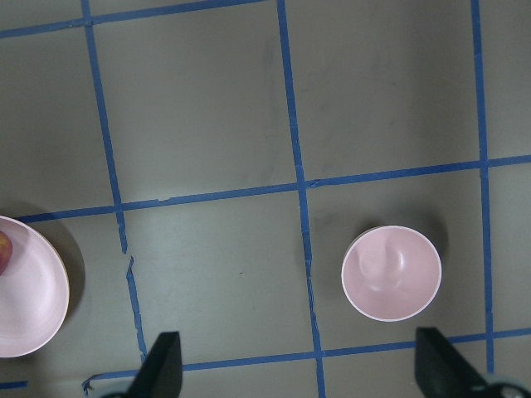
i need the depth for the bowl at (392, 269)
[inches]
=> 20.3in
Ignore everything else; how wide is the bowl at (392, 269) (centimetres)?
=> 11.8cm
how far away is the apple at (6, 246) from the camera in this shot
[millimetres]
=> 493mm
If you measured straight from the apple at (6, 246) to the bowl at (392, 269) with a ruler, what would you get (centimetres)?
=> 50.5cm
